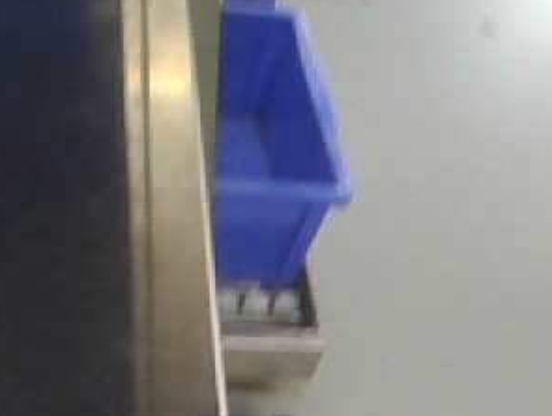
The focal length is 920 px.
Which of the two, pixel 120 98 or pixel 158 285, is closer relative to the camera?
pixel 158 285

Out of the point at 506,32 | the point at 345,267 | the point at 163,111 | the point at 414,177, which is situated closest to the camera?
the point at 163,111

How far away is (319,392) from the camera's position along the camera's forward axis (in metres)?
1.293

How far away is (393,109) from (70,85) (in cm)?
131.2

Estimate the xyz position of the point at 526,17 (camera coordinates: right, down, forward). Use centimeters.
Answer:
(47.5, -36.4, 186.8)

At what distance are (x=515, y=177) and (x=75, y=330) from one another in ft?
4.405

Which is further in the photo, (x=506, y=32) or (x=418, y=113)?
(x=506, y=32)

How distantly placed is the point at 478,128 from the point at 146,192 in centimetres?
134.2

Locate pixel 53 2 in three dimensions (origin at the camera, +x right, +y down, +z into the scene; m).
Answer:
(-0.113, -0.105, 0.466)

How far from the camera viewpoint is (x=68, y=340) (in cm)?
31.6

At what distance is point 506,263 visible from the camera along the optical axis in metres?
1.458

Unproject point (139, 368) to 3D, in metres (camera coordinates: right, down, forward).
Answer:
(-0.046, 0.054, 0.305)

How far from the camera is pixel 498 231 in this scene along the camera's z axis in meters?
1.497

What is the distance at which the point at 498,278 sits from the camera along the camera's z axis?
4.713ft

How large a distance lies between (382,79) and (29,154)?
1421mm

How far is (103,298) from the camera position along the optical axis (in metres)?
0.330

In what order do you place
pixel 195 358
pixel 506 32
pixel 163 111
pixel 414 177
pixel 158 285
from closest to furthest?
1. pixel 195 358
2. pixel 158 285
3. pixel 163 111
4. pixel 414 177
5. pixel 506 32

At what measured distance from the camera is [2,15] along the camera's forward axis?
0.455 meters

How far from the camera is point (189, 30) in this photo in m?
0.459

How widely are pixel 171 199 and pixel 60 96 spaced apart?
0.084m

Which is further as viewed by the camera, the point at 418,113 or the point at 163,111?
the point at 418,113

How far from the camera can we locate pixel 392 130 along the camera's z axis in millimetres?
1649

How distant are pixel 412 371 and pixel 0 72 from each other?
3.190 ft
